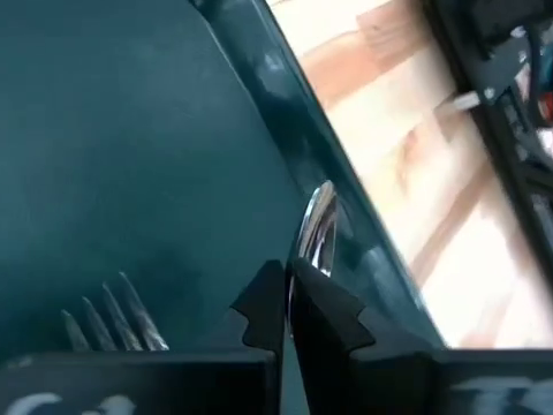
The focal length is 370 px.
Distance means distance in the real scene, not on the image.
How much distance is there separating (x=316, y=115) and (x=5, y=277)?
14.0 cm

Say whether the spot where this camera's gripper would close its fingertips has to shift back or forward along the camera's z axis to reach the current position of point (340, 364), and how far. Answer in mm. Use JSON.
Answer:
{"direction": "back", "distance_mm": 46}

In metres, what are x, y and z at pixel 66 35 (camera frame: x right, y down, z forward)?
(-0.077, -0.063, 0.132)

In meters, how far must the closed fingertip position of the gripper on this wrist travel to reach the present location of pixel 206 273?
0.053

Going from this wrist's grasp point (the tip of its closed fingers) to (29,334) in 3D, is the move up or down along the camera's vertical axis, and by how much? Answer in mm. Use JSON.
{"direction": "down", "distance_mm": 19}

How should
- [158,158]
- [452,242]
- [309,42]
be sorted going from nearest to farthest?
[158,158] < [309,42] < [452,242]

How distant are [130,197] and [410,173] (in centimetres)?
19.5

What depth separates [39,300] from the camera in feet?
0.371

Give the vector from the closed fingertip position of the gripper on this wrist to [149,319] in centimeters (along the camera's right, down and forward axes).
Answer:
(-5.0, 2.1, 2.4)

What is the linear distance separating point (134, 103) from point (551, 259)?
1.290ft

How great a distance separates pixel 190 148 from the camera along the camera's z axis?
6.17 inches

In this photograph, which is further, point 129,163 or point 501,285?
point 501,285

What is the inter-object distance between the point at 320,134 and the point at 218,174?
5.4 cm

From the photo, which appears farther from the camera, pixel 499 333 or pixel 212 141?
pixel 499 333

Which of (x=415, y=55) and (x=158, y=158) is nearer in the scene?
(x=158, y=158)

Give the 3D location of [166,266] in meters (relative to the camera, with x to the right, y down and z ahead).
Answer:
(-0.043, 0.023, 0.141)

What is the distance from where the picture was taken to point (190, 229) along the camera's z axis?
0.150 metres

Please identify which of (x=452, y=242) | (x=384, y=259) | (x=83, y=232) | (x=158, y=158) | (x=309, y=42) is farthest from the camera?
(x=452, y=242)

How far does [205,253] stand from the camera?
0.153 m

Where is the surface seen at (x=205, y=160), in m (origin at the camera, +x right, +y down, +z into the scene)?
(-0.031, -0.020, 0.161)

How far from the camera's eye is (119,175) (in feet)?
0.446

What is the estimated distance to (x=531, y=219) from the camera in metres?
0.355

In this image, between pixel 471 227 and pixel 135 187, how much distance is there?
267 mm

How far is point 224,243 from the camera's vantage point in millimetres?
159

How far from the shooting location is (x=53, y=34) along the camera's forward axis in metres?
0.129

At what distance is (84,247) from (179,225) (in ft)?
0.120

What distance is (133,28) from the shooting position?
0.489ft
